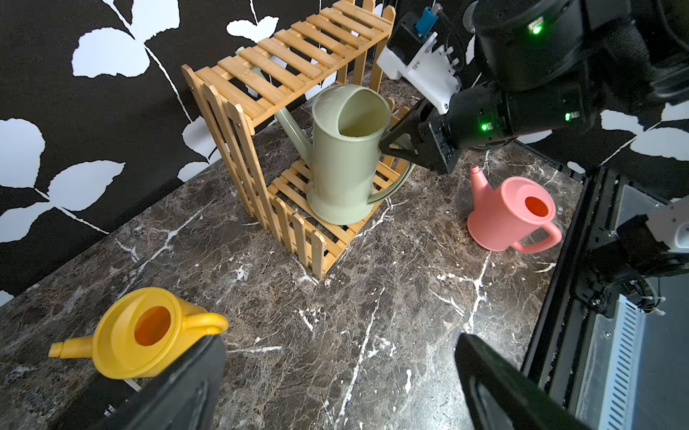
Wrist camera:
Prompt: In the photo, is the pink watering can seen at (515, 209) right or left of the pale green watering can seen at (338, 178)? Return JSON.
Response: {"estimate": "right"}

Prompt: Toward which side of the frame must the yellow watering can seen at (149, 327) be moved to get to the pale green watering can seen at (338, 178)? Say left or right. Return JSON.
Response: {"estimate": "right"}

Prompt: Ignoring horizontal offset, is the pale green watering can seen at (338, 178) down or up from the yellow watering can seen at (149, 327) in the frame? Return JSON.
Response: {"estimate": "up"}

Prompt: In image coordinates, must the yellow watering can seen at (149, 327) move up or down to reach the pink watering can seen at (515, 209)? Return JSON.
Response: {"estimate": "up"}

